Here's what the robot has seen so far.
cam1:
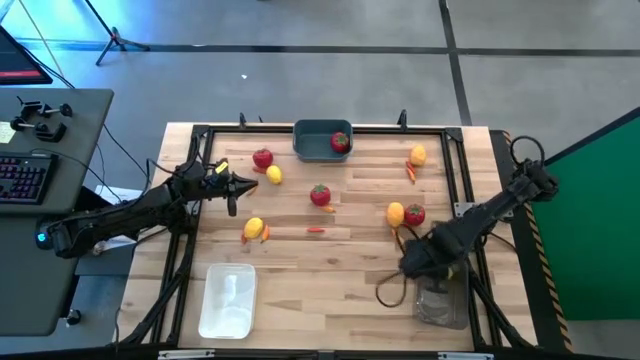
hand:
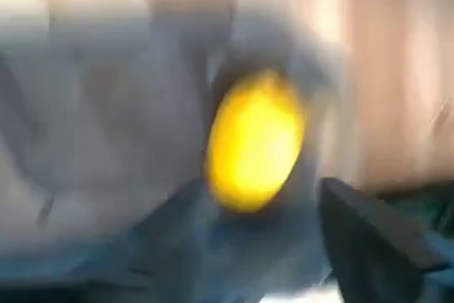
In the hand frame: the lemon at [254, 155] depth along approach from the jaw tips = 2.9 inches
